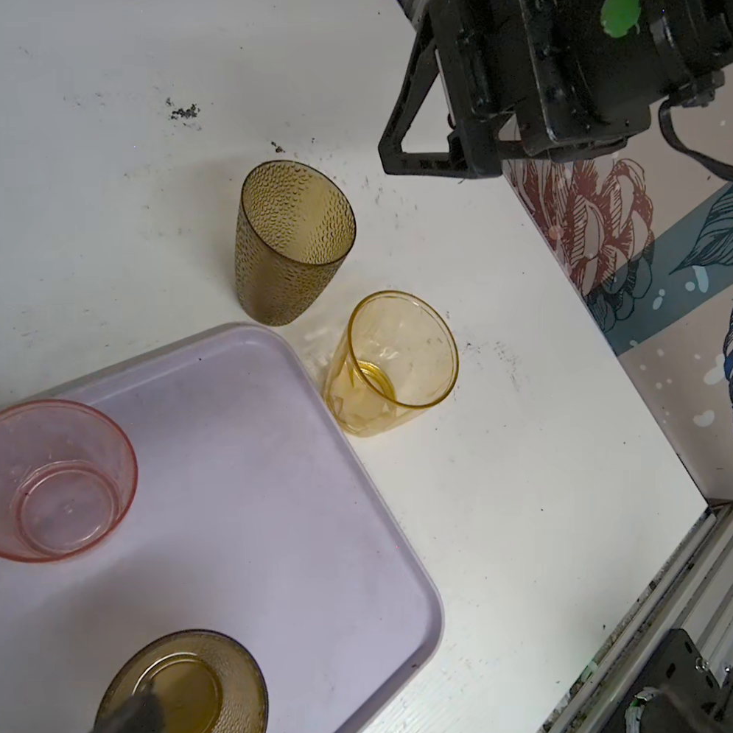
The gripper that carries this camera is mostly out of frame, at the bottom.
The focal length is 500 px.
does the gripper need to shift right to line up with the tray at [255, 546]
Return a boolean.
false
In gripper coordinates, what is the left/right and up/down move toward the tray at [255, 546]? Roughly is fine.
The alignment correction needed for the tray at [255, 546] in the gripper frame is 4 inches left and 5 inches down.
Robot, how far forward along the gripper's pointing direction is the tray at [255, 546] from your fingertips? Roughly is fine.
Something like 8 inches.
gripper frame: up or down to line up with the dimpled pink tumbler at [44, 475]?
In gripper coordinates, the vertical direction toward the dimpled pink tumbler at [44, 475] is down.
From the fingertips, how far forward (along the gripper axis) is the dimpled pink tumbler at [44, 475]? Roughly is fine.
The dimpled pink tumbler at [44, 475] is 8 inches ahead.
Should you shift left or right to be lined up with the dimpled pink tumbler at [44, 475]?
Left, as far as I can tell.
